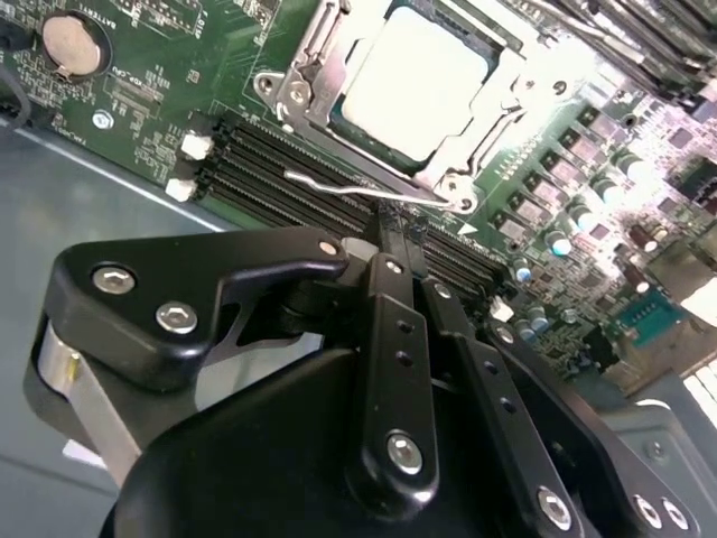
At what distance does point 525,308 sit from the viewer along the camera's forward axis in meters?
0.220

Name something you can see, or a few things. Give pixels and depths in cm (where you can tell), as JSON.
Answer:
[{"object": "thin wire locking lever", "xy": [370, 194]}, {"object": "cpu cover", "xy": [308, 84], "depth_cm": 16.1}]

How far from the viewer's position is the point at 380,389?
7.2 cm

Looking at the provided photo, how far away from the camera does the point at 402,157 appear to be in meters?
0.176

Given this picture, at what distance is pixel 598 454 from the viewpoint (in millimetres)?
86

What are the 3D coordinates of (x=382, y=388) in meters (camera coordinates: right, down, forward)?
(0.004, 0.020, 0.072)

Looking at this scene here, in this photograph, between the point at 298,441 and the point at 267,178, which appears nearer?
the point at 298,441

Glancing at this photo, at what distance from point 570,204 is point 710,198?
5.3cm

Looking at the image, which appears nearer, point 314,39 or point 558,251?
point 314,39

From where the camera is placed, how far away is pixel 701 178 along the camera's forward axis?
17.4 cm

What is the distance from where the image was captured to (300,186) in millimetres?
187

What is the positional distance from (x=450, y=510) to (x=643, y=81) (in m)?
0.164

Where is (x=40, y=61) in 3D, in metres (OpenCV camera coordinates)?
(-0.120, -0.078, 0.167)

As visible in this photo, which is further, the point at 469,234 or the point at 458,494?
the point at 469,234

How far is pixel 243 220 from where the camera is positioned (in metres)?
0.199

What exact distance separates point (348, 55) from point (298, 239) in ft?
0.265

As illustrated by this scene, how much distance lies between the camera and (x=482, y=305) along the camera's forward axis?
0.676ft
